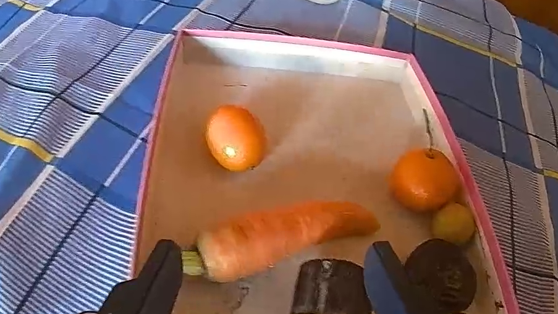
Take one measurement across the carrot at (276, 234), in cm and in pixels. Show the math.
Real span ≈ 2.4 cm
Edges: (268, 210), (284, 257)
Apparent span = √((284 - 268)² + (257 - 210)²) = 50 px
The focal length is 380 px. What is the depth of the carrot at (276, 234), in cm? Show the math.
Depth = focal length · real span / apparent span = 380 · 2.4 / 50 = 18.2 cm
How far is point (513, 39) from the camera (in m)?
0.39
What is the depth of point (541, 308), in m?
0.19
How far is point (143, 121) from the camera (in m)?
0.25
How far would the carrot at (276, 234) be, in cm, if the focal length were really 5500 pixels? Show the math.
Depth = focal length · real span / apparent span = 5500 · 2.4 / 50 = 264.0 cm
